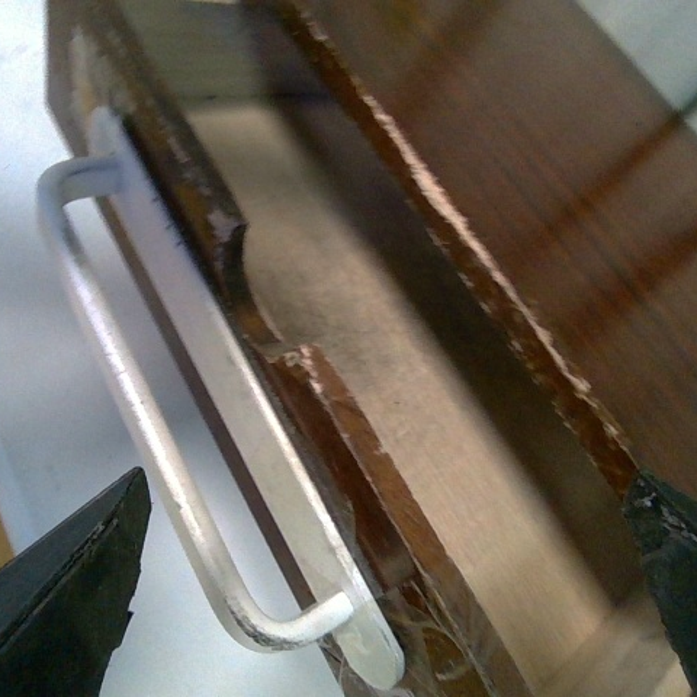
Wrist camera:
end effector centering move for the handle:
9.0 cm left; 2.5 cm up
the handle distance along gripper axis:
11.9 cm
